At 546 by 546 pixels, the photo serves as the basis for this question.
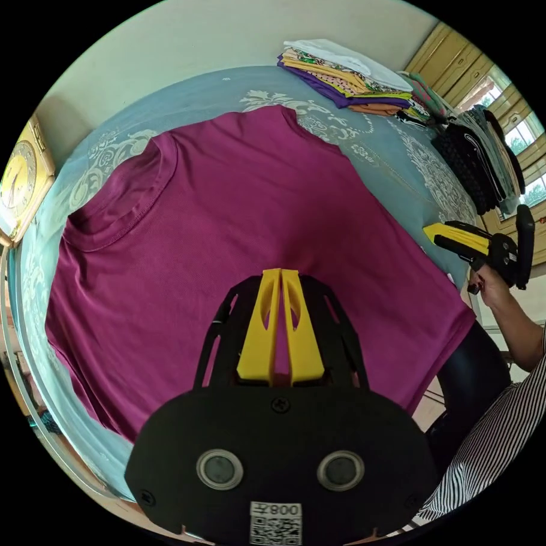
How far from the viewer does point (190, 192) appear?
0.662 feet

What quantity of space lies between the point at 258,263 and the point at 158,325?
135 mm

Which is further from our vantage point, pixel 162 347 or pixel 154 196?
pixel 154 196

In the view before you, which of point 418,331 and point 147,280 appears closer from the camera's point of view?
point 147,280

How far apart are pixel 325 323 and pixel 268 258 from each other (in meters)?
0.12

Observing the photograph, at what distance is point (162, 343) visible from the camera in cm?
15.5

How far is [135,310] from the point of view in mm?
159

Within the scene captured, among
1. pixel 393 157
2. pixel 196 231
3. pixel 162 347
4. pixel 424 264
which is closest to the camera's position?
pixel 162 347

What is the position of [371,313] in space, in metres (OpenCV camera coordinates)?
(0.141, 0.057, 0.210)

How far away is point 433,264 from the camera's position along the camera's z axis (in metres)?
0.24

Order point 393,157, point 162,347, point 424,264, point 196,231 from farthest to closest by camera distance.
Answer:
point 393,157 > point 424,264 > point 196,231 > point 162,347

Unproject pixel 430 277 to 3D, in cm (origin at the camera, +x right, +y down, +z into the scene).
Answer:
(30.3, 0.7, 23.6)

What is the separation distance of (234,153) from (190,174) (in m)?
0.08

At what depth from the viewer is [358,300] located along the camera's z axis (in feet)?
0.70

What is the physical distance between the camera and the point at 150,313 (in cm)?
16.1

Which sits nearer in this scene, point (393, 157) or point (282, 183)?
point (282, 183)

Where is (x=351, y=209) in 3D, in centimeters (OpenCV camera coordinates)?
(12.4, -10.2, 23.9)

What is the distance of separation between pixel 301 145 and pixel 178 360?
0.37m

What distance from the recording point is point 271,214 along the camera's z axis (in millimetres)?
208

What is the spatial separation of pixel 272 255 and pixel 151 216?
0.17 metres

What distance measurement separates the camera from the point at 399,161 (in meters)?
0.31

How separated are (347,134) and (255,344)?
1.536 feet

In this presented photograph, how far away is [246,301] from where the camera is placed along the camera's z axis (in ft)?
0.31
